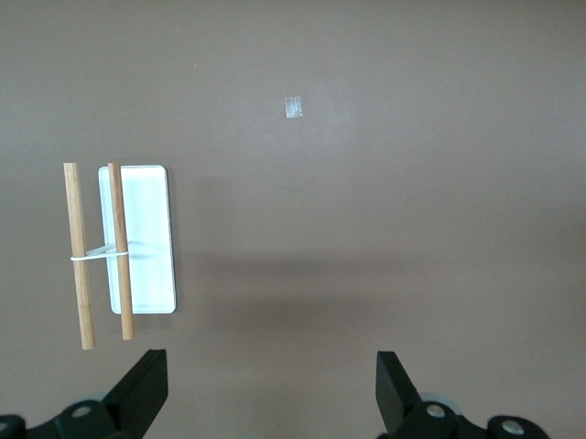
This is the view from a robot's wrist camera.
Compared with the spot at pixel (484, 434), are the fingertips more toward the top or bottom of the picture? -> Top.
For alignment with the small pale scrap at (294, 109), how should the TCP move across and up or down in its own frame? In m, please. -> Right: 0.007 m / up: 0.202 m.
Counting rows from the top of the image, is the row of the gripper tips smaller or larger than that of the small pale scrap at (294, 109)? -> Larger.
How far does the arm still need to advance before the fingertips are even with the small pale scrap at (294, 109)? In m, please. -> Roughly 0.394 m.
